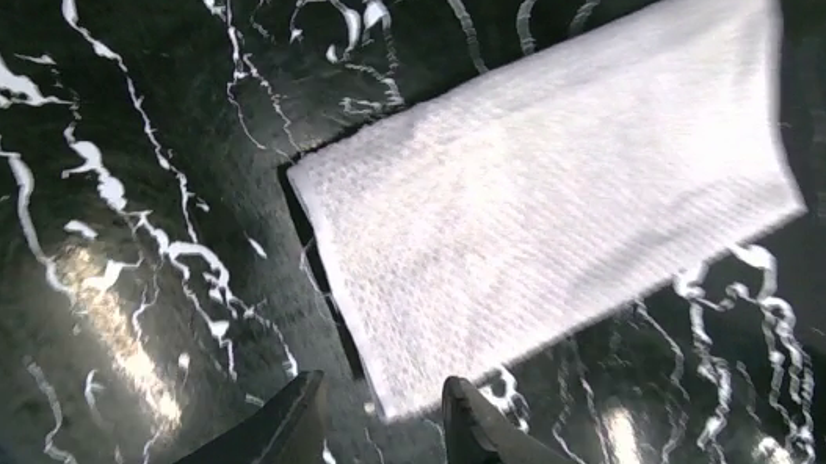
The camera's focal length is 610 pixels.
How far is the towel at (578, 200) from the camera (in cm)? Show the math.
Actual size ≈ 12.6 cm
Edge pixels: (517, 61), (624, 305)
Size in the image = √((624 − 517)² + (305 − 61)²) = 266 px
Depth = focal length × actual size ÷ size in the image = 610 × 12.6 ÷ 266 = 28.9 cm
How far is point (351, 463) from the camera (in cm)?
30.6
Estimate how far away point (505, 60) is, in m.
0.272
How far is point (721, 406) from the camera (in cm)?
37.0
